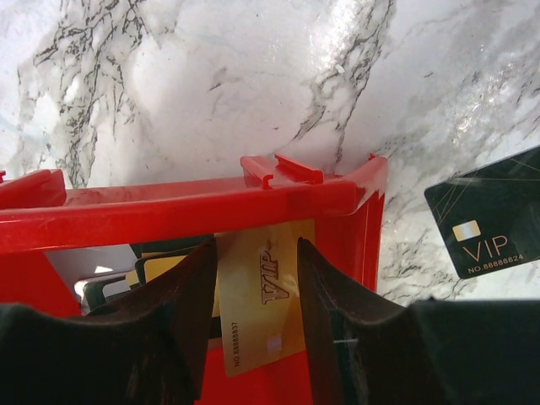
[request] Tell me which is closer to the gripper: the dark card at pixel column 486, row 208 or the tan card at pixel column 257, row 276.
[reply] the tan card
